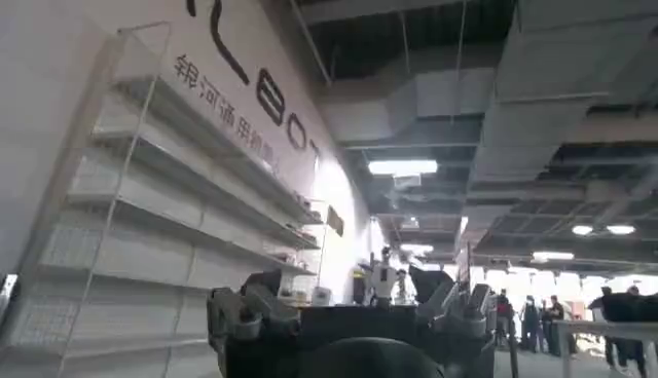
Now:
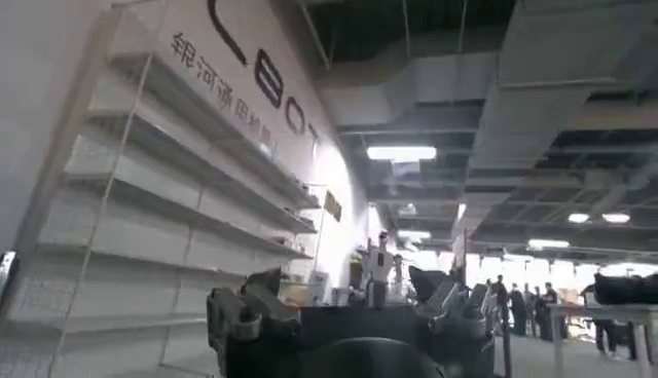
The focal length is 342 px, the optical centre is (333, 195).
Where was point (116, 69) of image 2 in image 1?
[120, 92]
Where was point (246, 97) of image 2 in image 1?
[247, 115]
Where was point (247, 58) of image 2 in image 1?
[249, 76]
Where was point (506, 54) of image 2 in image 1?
[504, 70]
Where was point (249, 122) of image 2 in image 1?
[251, 140]
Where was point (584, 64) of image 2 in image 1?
[582, 78]
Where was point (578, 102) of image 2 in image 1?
[577, 115]
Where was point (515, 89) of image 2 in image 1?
[514, 104]
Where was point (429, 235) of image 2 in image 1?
[432, 248]
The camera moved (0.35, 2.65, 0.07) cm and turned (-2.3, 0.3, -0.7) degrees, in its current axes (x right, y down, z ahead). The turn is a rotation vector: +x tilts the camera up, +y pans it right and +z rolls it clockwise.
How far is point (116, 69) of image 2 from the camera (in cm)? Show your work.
In image 1: (120, 92)
Lens distortion: small
Corrected for the turn = (120, 92) rotated by (2.3, -0.3, 0.7) degrees = (116, 74)
Parallax in y = 74 − 69 = 5 px, too small to triangulate
Depth by eye ≈ 169.3 cm
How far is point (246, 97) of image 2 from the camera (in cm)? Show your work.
In image 1: (247, 115)
Lens distortion: small
Corrected for the turn = (247, 115) rotated by (2.3, -0.3, 0.7) degrees = (245, 99)
Parallax in y = 99 − 97 = 2 px, too small to triangulate
Depth by eye ≈ 311.5 cm
